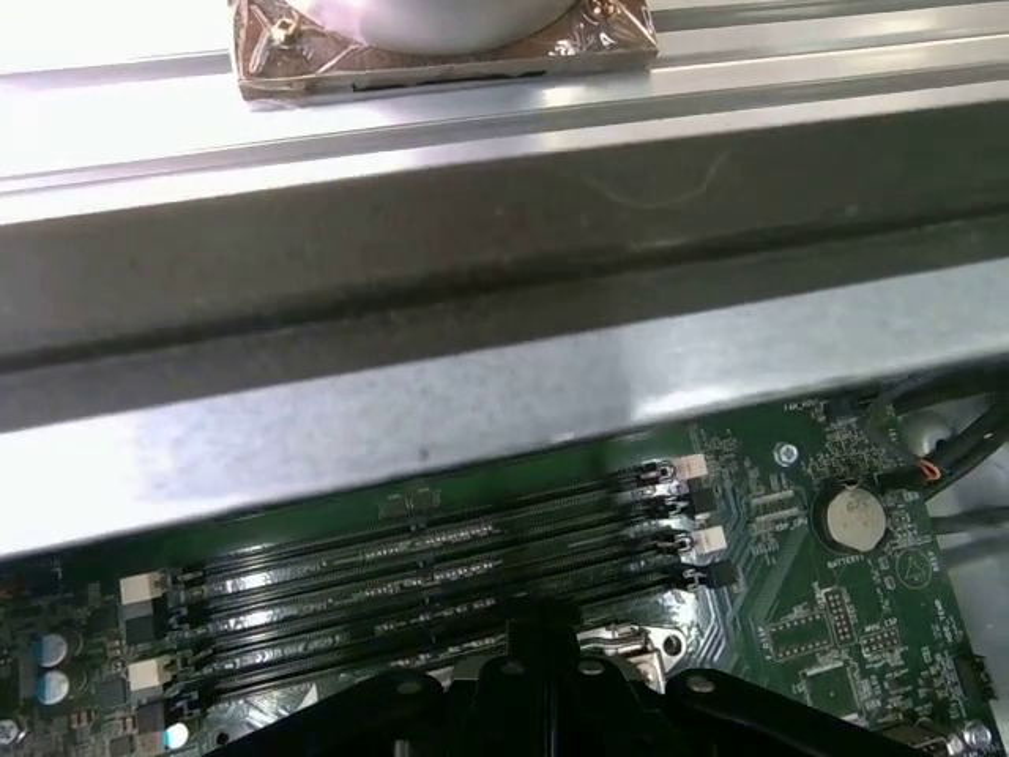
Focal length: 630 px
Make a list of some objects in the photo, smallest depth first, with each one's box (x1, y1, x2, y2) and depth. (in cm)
- silver metal beam: [0, 260, 1009, 557]; 3.5 cm
- white rounded object: [36, 670, 71, 705]; 15.6 cm
- white rounded object: [35, 632, 69, 669]; 15.8 cm
- green circuit board: [0, 399, 995, 757]; 16.2 cm
- black memory slot: [186, 495, 635, 613]; 17.2 cm
- black memory slot: [210, 571, 668, 702]; 17.6 cm
- black memory slot: [177, 554, 645, 691]; 17.9 cm
- black memory slot: [199, 522, 651, 651]; 18.0 cm
- black memory slot: [188, 467, 656, 579]; 19.2 cm
- white rounded object: [826, 487, 888, 552]; 19.4 cm
- black cable: [922, 424, 1009, 500]; 21.8 cm
- brown square base: [232, 0, 657, 101]; 22.1 cm
- black cable: [927, 396, 1009, 470]; 22.2 cm
- black cable: [932, 506, 1009, 535]; 22.3 cm
- black cable: [892, 361, 1009, 416]; 23.2 cm

